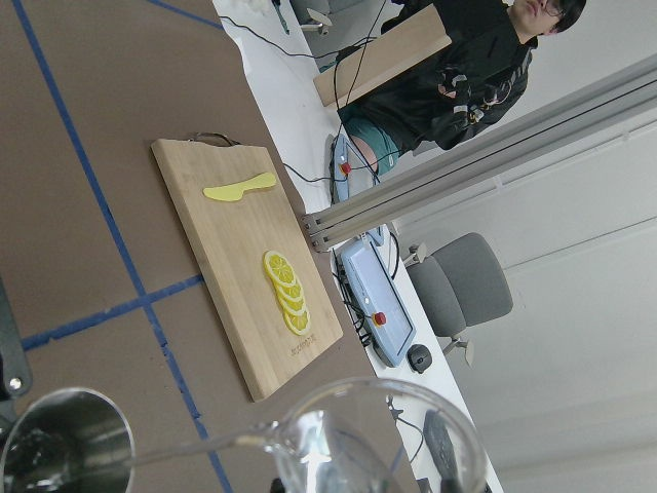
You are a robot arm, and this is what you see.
Say how far the surface at [141, 399] is from the surface at [306, 162]. Use mm. Answer in a sentence.
=> The surface at [141, 399] and the surface at [306, 162] are 825 mm apart.
Say how far the surface at [249, 126] is from the surface at [364, 112]. Use mm. Answer in a sentence.
=> The surface at [249, 126] and the surface at [364, 112] are 920 mm apart.
Say how far the surface at [177, 152] is from the surface at [225, 172]. Use mm. Answer in a sentence.
=> The surface at [177, 152] and the surface at [225, 172] are 83 mm apart.
Out of the surface at [364, 112] and the surface at [306, 162], which one is the farther away? Answer in a sentence.
=> Of the surface at [364, 112] and the surface at [306, 162], the one with the larger depth is the surface at [364, 112].
Farther one, the surface at [257, 372] or the surface at [141, 399]? Answer in a sentence.
=> Comparing the surface at [257, 372] with the surface at [141, 399], the object at greater depth is the surface at [257, 372].
Need depth of the surface at [177, 152] from the camera. Use mm. Answer in a sentence.
=> The image puts the surface at [177, 152] at a depth of 576 mm.
What distance separates the surface at [249, 126] from the camera? Use mm. Answer in a sentence.
=> The surface at [249, 126] has a depth from the camera of 787 mm.
How much distance separates the camera from the surface at [225, 172]? Use mm. Answer in a sentence.
=> The surface at [225, 172] sits 646 mm from the camera.
